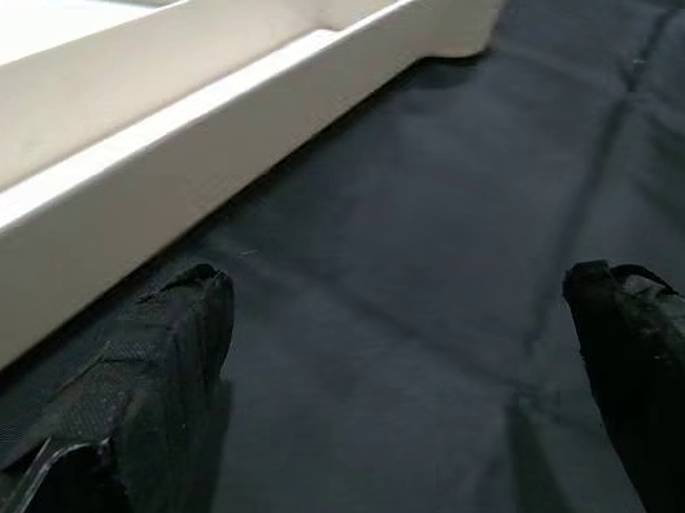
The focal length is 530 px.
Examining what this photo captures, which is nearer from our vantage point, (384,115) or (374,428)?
(374,428)

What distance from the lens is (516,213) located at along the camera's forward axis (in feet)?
0.616

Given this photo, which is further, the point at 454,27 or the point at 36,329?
the point at 454,27

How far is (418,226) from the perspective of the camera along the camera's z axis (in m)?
0.175

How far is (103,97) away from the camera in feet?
0.564

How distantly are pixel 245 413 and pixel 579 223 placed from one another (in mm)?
136

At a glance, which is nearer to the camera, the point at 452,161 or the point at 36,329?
the point at 36,329

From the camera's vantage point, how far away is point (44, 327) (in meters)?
0.124

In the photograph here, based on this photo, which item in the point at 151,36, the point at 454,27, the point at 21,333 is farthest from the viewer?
the point at 454,27

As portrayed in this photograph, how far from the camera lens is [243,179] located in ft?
0.547

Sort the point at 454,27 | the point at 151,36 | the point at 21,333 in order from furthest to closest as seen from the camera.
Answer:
the point at 454,27 > the point at 151,36 > the point at 21,333

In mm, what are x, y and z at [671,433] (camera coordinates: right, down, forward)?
(45, 24, 70)

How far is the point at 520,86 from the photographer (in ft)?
0.845

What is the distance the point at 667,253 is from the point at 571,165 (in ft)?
0.173

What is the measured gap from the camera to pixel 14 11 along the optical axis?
246 mm

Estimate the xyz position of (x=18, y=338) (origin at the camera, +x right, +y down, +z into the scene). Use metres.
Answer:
(-0.072, 0.018, 0.118)

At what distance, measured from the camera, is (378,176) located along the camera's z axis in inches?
7.49

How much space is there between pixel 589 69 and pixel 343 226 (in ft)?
0.665

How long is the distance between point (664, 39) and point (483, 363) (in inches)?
12.17

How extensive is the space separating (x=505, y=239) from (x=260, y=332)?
0.295ft

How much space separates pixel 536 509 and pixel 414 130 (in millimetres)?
147

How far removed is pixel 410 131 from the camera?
0.213 metres

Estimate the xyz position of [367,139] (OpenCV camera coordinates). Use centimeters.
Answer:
(1.0, -4.6, 20.5)
